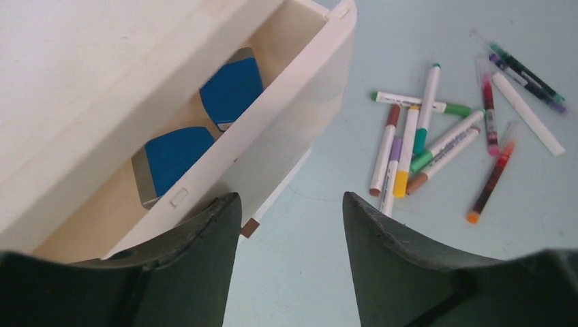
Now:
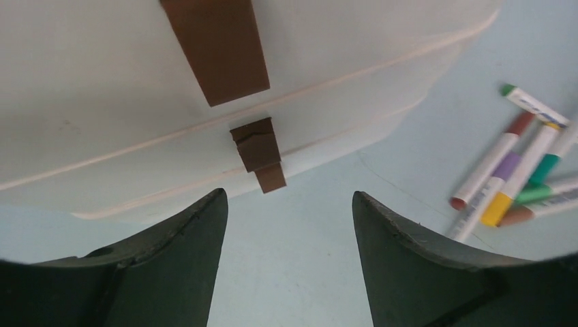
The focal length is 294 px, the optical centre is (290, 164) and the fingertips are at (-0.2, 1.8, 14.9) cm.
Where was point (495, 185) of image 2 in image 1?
[394, 167]
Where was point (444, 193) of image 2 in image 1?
[363, 188]
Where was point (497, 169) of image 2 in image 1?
[390, 155]
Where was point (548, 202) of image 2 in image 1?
[433, 162]
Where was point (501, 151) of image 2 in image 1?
[387, 141]
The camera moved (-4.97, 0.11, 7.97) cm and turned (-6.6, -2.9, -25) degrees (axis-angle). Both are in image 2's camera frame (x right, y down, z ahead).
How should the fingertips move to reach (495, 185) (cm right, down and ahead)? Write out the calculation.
Match in image 1: (394, 167)
Lens distortion: small
Without the rotation = (394, 167) rotated by (6.6, 2.9, 25) degrees = (406, 182)
Disparity in x = 406 - 495 = -89 px
Pixels from centre = 406 - 290 = 116 px
Depth = (focal length * move right - pixels from centre * move ahead) / disparity = (294 * (-4.97) - 116 * 7.97) / (-89) = (-1461.18 - 924.52) / (-89) = -2385.7 / (-89) = 26.8 cm
Right of the camera: about 19.0 cm
Down from the camera: about 1.9 cm
From the fingertips = (right, down, depth) - fingertips = (19.0, 1.9, 26.8) - (-0.2, 1.8, 14.9) = (19.2, 0.1, 11.9) cm
Between the fingers? no
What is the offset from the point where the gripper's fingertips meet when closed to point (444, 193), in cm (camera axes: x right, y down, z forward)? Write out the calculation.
Match in image 1: (363, 188)
Lens distortion: small
Without the rotation = (363, 188) rotated by (6.6, 2.9, 25) degrees = (368, 187)
Disparity in x = 368 - 444 = -76 px
Pixels from centre = 368 - 290 = 78 px
Depth = (focal length * move right - pixels from centre * move ahead) / disparity = (294 * (-4.97) - 78 * 7.97) / (-76) = (-1461.18 - 621.66) / (-76) = -2082.84 / (-76) = 27.4 cm
Right of the camera = (x - centre x) * depth / focal length = (444 - 290) * 27.4 / 294 = 14.4 cm
Down from the camera = (y - centre y) * depth / focal length = (193 - 164) * 27.4 / 294 = 2.7 cm
From the fingertips = (right, down, depth) - fingertips = (14.4, 2.7, 27.4) - (-0.2, 1.8, 14.9) = (14.6, 0.9, 12.5) cm
Between the fingers? no
